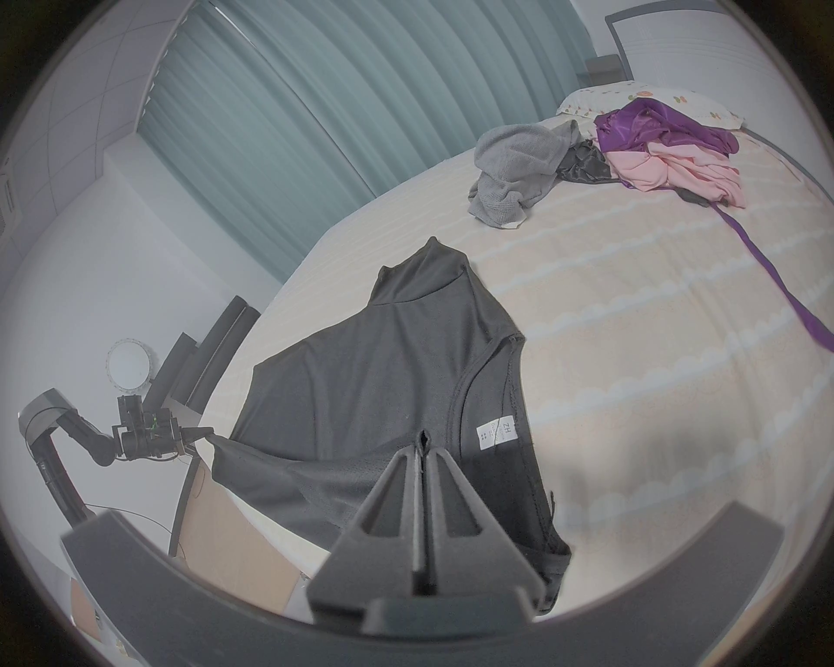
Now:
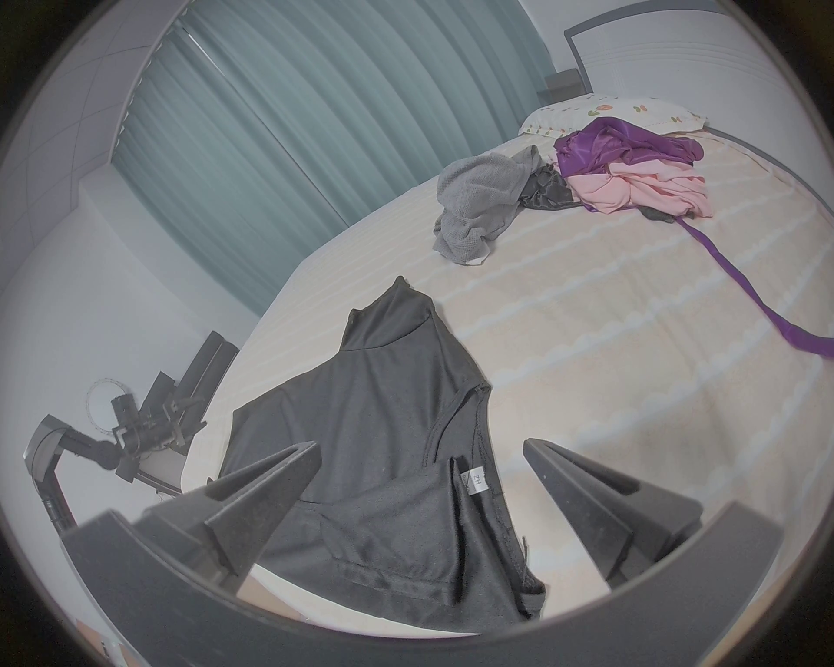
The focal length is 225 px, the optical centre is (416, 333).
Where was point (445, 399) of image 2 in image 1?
[477, 349]
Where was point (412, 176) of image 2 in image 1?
[445, 150]
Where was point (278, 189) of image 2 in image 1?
[307, 158]
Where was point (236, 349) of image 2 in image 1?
[259, 313]
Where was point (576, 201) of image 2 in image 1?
[614, 177]
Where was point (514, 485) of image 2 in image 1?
[545, 436]
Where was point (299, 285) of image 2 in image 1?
[326, 250]
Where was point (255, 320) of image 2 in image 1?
[279, 286]
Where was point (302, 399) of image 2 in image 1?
[326, 351]
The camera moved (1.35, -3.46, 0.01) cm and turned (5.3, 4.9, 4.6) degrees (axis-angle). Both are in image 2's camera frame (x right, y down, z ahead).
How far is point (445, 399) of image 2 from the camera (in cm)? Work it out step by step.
Same point in image 1: (477, 349)
Lens distortion: small
With the camera's turn undone = (477, 349) rotated by (-5.3, -4.9, -4.6) degrees = (459, 365)
Disparity in y = 365 − 399 = -34 px
Pixels from centre = 365 − 333 = 32 px
Depth = (focal length × move down − pixels from centre × move ahead) ÷ disparity = (225 × (-3.46) − 32 × 0.01) ÷ (-34) = (-778.5 − 0.32) ÷ (-34) = -778.82 ÷ (-34) = 22.9 cm
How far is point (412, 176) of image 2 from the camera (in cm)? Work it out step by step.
Same point in image 1: (445, 150)
Lens distortion: too large to triangulate
Depth ≈ 125.7 cm
